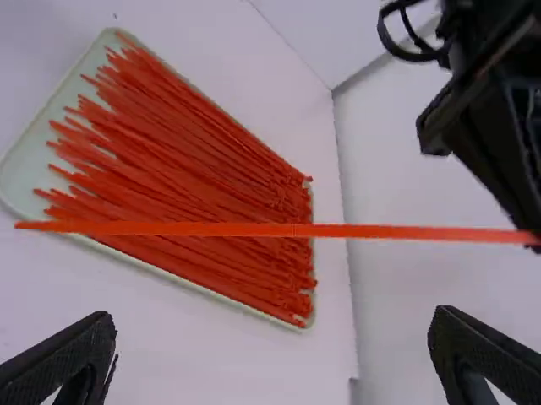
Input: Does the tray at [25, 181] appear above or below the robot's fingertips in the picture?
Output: above
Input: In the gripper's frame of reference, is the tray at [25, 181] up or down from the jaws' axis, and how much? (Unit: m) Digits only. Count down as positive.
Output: 0.021
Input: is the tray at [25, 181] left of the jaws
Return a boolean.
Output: true
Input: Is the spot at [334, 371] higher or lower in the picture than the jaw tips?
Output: lower
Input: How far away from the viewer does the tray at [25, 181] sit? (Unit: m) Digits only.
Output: 0.254
